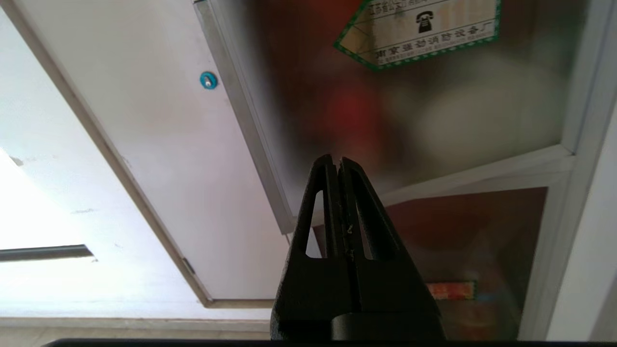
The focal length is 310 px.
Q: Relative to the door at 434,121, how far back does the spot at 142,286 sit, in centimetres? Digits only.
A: 87.1
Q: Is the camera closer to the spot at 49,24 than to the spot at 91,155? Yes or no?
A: yes
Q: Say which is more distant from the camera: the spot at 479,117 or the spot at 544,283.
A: spot at 544,283
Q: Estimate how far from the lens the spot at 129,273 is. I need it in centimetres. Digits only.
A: 140.9
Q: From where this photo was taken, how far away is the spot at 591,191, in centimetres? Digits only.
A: 63.0
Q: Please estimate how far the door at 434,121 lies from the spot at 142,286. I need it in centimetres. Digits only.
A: 147.9
